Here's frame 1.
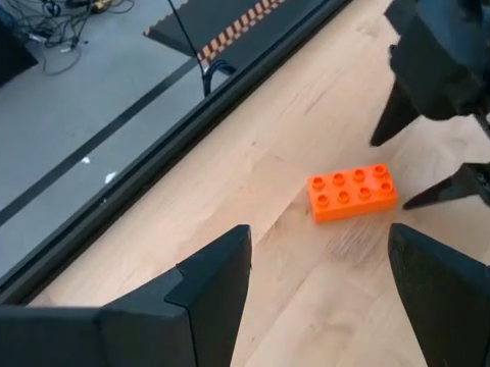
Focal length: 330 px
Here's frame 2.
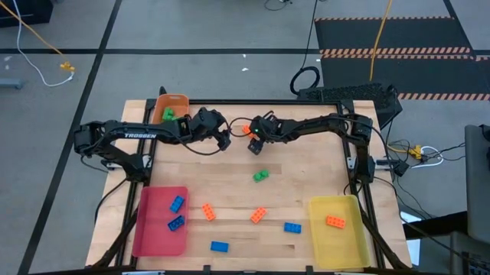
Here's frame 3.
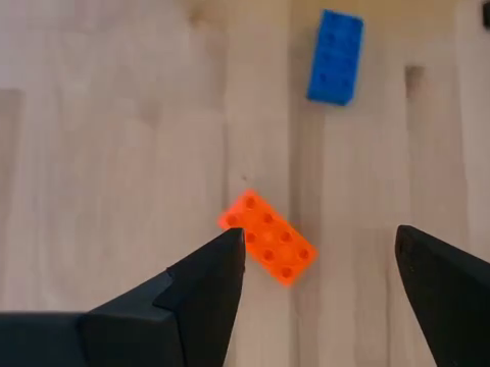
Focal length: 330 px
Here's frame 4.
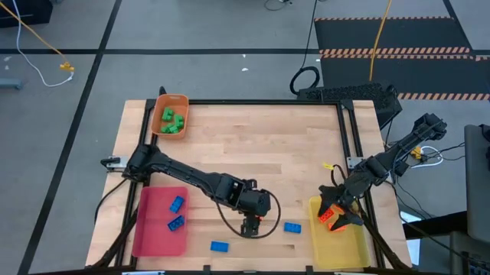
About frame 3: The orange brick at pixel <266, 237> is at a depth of 21.5 cm.
